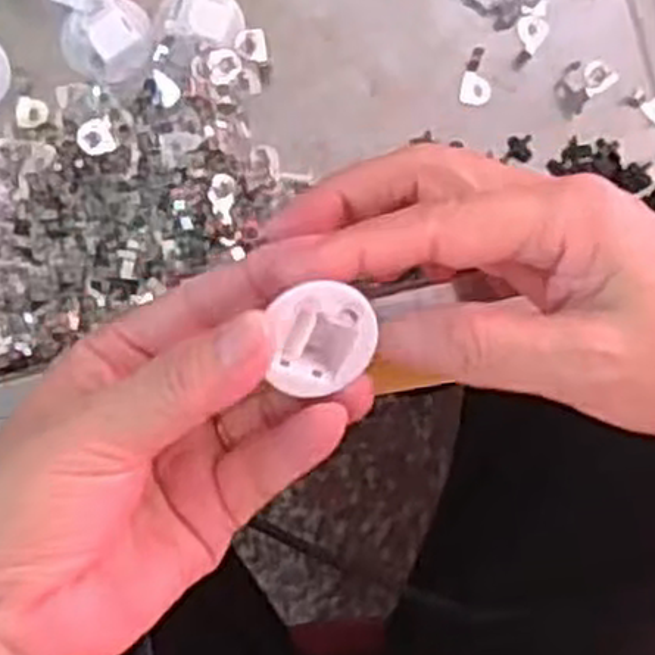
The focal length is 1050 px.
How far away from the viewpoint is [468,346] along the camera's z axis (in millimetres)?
292

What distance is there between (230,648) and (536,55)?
0.33 metres

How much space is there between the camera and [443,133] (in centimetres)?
41.6

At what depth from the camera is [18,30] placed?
1.357ft

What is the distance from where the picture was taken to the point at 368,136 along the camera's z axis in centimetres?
41.5

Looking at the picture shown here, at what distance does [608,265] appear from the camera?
0.29 m

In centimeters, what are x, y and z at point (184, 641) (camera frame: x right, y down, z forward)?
(-7.1, 15.5, 54.1)

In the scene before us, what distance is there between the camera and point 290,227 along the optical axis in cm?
32.7

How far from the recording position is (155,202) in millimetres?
401

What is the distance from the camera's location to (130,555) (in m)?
0.32

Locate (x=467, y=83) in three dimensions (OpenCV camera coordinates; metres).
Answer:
(0.057, -0.099, 0.417)

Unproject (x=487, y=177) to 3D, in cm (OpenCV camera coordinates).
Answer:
(4.9, -4.7, 32.0)

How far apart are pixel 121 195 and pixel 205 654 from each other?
259 mm

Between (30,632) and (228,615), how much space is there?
0.874 feet

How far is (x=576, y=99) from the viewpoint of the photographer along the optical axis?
16.43 inches
